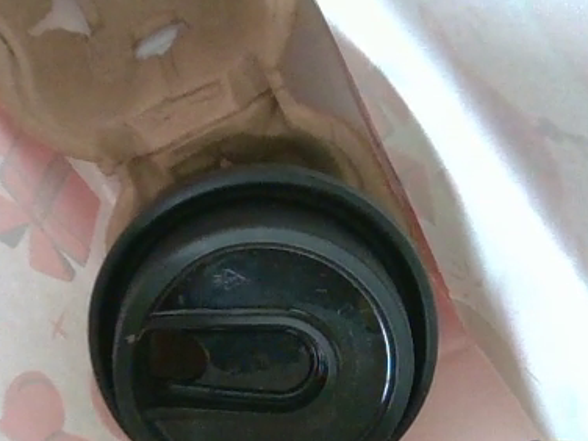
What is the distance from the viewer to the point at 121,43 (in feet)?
0.70

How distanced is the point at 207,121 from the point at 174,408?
10.5 cm

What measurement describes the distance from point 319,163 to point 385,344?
9.2 centimetres

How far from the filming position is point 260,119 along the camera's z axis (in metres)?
0.21

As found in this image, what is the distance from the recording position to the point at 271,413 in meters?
0.14

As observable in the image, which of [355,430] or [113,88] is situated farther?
[113,88]

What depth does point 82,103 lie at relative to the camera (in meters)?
0.21

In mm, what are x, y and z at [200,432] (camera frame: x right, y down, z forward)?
(-23, 51, 146)

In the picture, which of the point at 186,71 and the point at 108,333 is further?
the point at 186,71

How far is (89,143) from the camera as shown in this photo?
8.05 inches

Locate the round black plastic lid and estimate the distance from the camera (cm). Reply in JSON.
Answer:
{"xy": [261, 329], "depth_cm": 14.0}

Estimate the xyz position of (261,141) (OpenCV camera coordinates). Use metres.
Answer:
(-0.012, -0.027, 0.216)

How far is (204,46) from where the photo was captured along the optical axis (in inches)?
8.26

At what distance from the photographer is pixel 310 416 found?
0.14 m

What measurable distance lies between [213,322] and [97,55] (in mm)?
121

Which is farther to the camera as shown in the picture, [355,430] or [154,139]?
[154,139]

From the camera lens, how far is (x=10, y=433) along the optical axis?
0.476 ft

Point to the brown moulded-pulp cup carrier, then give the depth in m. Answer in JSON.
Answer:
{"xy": [103, 2], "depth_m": 0.208}

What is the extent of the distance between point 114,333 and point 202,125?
92 mm
